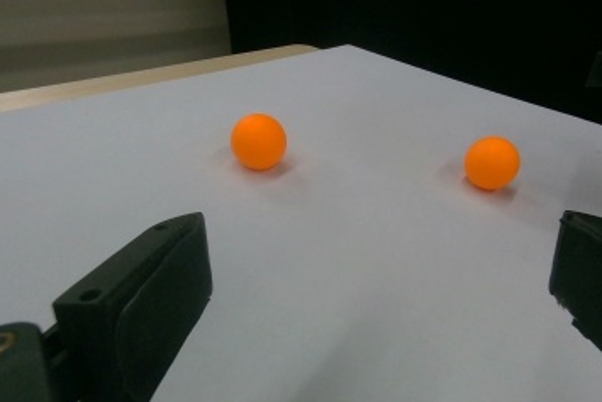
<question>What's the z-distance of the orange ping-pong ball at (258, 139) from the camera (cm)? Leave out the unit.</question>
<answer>25.5</answer>
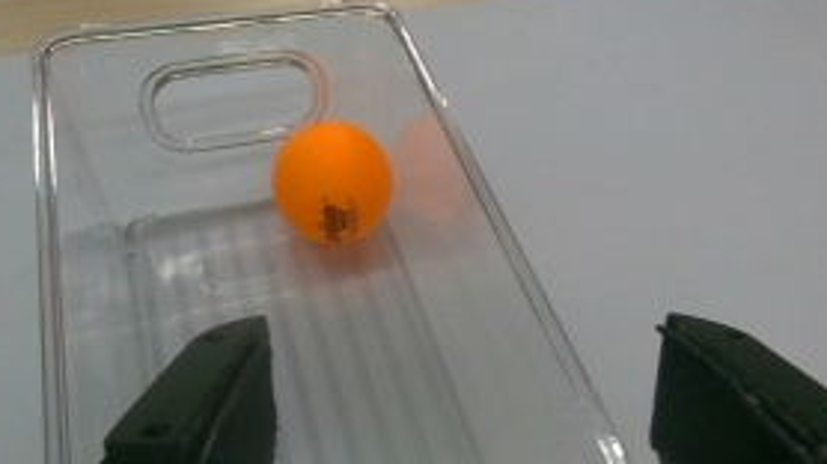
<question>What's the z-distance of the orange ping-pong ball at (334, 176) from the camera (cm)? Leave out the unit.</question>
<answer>20.3</answer>
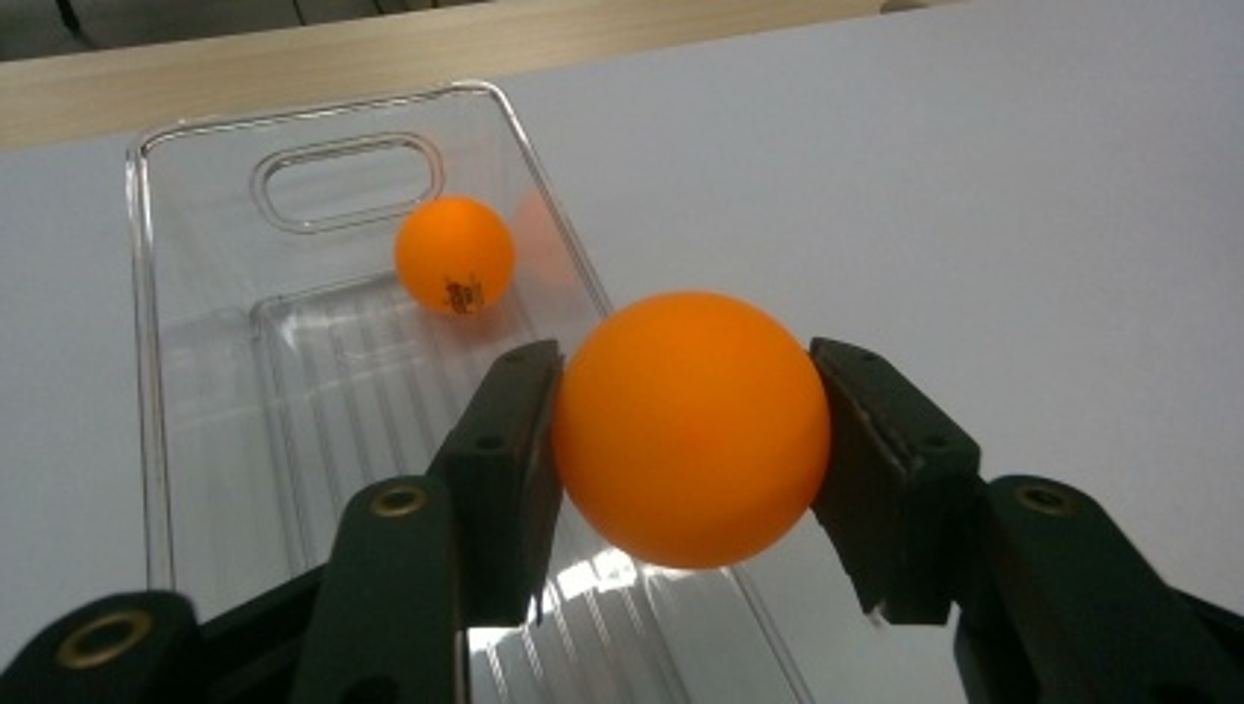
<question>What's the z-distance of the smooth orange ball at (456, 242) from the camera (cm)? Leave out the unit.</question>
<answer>20.4</answer>
